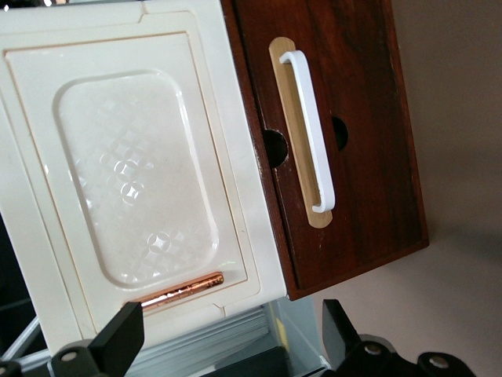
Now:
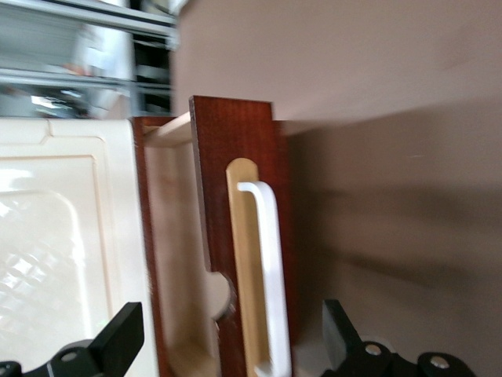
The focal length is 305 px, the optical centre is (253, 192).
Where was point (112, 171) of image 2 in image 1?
[207, 46]
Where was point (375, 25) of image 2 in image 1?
out of view
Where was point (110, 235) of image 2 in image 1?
[215, 113]
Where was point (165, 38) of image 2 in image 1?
out of view
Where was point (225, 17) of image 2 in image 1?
out of view
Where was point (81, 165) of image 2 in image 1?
[178, 41]
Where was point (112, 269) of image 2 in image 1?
[222, 148]
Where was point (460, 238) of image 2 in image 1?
out of view
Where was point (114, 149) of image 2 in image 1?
[205, 22]
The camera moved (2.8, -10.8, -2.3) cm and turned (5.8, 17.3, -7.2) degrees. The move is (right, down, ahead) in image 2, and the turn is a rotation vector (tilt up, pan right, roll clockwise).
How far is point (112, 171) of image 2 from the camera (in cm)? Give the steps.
Same point in image 1: (207, 46)
Lens distortion: small
Corrected for the turn = (207, 46) rotated by (-5.8, -17.3, 7.2) degrees = (128, 61)
Disparity in y = 61 - 171 = -110 px
Pixels from centre = 61 - 192 = -131 px
Depth = (focal length * move down - pixels from centre * move ahead) / disparity = (305 * (-10.8) - (-131) * (-2.3)) / (-110) = (-3294 - 301.3) / (-110) = -3595.3 / (-110) = 32.7 cm
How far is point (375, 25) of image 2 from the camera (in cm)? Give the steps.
Same point in image 1: out of view, so can't triangulate
Depth ~ 29.9 cm
